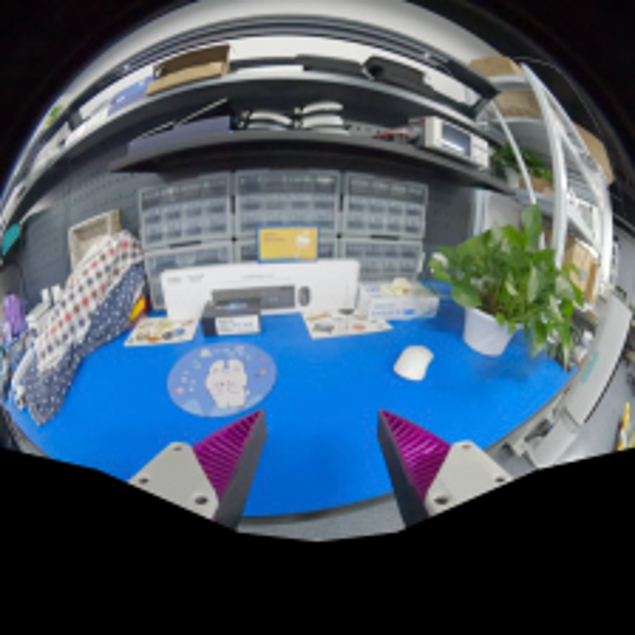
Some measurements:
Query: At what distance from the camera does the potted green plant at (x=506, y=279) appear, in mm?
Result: Approx. 407 millimetres.
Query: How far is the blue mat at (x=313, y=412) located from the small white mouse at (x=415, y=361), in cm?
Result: Approx. 21.4 centimetres.
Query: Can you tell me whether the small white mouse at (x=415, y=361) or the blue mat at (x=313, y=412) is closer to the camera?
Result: The blue mat.
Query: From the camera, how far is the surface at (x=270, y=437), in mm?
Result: Approx. 322 millimetres.
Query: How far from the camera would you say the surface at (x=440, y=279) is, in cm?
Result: Approx. 49.7 centimetres.
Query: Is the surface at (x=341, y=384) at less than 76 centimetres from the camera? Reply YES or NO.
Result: YES.
